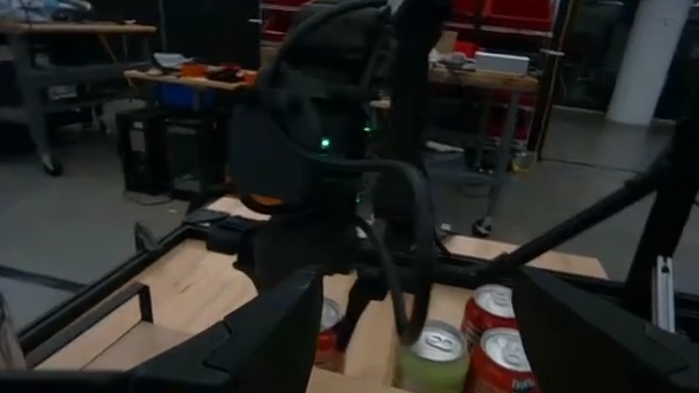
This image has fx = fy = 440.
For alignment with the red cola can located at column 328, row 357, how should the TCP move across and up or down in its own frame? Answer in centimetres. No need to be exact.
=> You'd move 6 centimetres to the left and 18 centimetres down.
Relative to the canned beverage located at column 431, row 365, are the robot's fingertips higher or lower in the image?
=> The robot's fingertips are higher in the image.
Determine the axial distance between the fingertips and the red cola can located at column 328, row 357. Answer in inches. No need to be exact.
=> 8 inches ahead.
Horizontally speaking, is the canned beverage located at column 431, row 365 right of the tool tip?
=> yes
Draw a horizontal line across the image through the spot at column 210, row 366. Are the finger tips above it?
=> Yes.
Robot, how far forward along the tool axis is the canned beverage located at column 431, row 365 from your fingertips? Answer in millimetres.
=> Approximately 191 millimetres.
